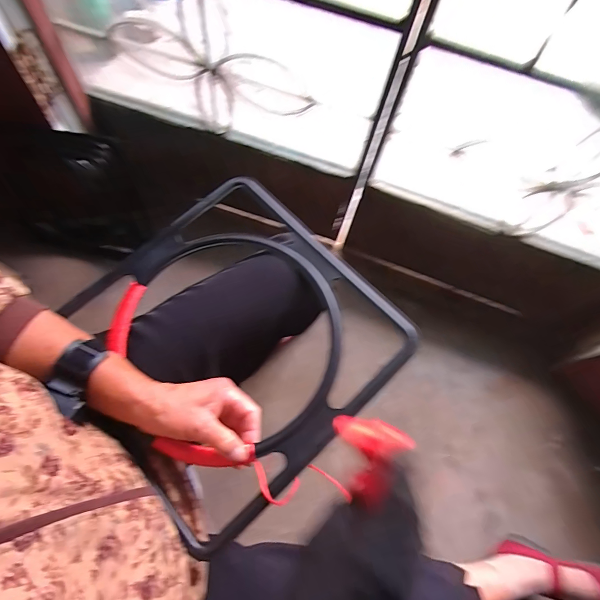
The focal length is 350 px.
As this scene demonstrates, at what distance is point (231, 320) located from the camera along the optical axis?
42.6cm

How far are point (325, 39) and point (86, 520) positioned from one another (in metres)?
0.74

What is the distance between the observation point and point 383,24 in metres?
0.56

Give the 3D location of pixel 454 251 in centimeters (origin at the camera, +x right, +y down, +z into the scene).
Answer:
(45.6, -14.4, 102.3)

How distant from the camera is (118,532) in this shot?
10.97 inches

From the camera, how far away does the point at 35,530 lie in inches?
8.58

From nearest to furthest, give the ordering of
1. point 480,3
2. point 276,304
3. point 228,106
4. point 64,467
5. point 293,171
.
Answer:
1. point 64,467
2. point 276,304
3. point 480,3
4. point 228,106
5. point 293,171

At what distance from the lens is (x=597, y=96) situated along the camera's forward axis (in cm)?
54.0

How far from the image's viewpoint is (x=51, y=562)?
0.21 meters

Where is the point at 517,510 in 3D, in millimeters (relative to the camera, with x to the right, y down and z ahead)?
(512, 496, 820)

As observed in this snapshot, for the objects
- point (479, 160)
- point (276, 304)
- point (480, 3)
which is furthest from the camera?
point (479, 160)

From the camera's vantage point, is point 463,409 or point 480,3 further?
point 463,409

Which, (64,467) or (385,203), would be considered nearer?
(64,467)

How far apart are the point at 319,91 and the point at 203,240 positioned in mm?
453

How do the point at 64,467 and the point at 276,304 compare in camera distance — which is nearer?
the point at 64,467

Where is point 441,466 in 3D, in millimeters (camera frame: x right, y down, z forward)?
(348, 410, 856)

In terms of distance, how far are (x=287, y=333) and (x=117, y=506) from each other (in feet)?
0.80

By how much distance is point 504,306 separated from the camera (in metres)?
1.05

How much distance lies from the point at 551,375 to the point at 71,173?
52.85 inches

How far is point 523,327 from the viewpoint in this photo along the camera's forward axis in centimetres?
101.5

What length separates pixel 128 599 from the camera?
0.27m

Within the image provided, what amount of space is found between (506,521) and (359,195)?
85.3 cm

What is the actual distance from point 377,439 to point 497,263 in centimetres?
89.2
